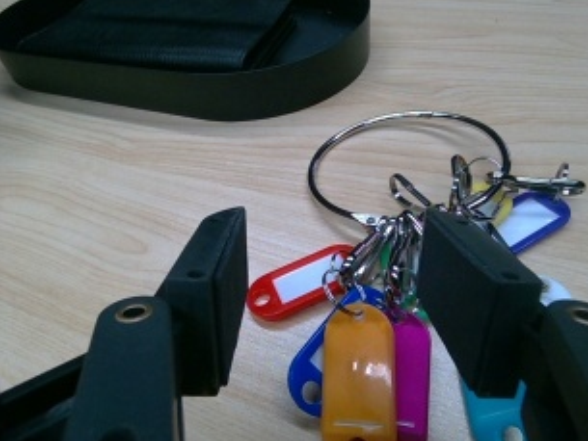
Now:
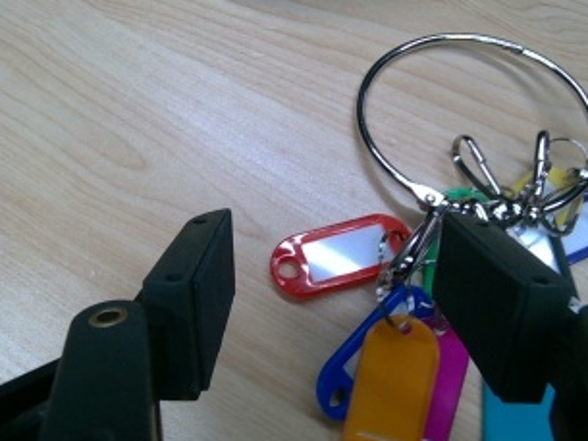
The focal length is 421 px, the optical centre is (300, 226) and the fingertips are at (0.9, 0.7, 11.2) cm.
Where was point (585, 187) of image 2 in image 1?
[501, 184]
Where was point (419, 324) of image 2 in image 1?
[370, 308]
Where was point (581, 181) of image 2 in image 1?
[496, 181]
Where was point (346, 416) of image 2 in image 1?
[321, 409]
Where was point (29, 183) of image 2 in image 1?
[58, 277]
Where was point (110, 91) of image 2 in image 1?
[122, 207]
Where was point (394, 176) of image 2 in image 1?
[342, 214]
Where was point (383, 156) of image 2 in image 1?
[334, 205]
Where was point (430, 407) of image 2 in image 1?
[397, 385]
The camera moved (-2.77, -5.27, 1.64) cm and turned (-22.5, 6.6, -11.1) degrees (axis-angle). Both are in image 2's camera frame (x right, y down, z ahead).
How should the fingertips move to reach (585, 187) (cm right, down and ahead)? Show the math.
In image 1: (501, 184)
Lens distortion: small
Without the rotation = (501, 184) rotated by (22.5, -6.6, 11.1) degrees = (482, 48)
Parallax in y = 48 - 187 = -139 px
Pixels from centre = 48 - 226 = -178 px
Depth = (focal length · move down - pixels from centre · move ahead) / parallax = (421 · (-5.27) - (-178) · 1.64) / (-139) = (-2218.67 - (-291.92)) / (-139) = -1926.75 / (-139) = 13.9 cm
Right of the camera = (x - centre x) · depth / focal length = (585 - 300) · 13.9 / 421 = 9.4 cm
Down from the camera = (y - centre y) · depth / focal length = (187 - 226) · 13.9 / 421 = -1.3 cm
Offset = (right, down, depth) - fingertips = (9.4, -1.3, 13.9) - (0.9, 0.7, 11.2) = (8.5, -2.0, 2.7) cm
If I closed now, would that point be between the fingertips? no
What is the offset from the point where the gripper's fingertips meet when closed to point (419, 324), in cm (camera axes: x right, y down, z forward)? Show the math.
In image 1: (370, 308)
Lens distortion: small
Without the rotation = (370, 308) rotated by (22.5, -6.6, 11.1) degrees = (320, 149)
Parallax in y = 149 - 324 = -175 px
Pixels from centre = 149 - 226 = -77 px
Depth = (focal length · move down - pixels from centre · move ahead) / parallax = (421 · (-5.27) - (-77) · 1.64) / (-175) = (-2218.67 - (-126.28)) / (-175) = -2092.39 / (-175) = 12.0 cm
Right of the camera = (x - centre x) · depth / focal length = (419 - 300) · 12.0 / 421 = 3.4 cm
Down from the camera = (y - centre y) · depth / focal length = (324 - 226) · 12.0 / 421 = 2.8 cm
Offset = (right, down, depth) - fingertips = (3.4, 2.8, 12.0) - (0.9, 0.7, 11.2) = (2.5, 2.1, 0.8) cm
If I closed now, would that point be between the fingertips? no
